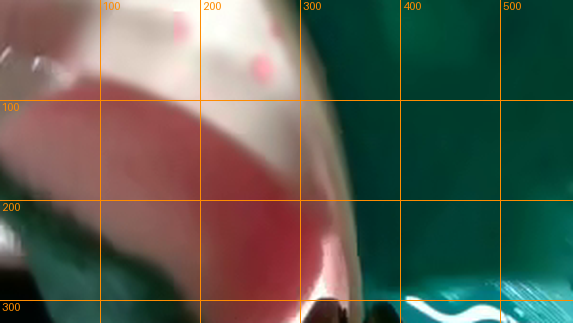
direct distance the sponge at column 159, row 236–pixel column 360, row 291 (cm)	4
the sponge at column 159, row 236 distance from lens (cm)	11
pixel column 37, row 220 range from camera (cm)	11
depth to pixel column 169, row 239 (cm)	11
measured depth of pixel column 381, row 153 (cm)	10
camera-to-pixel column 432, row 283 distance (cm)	10
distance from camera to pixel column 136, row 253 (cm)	11
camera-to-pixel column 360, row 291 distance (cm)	11
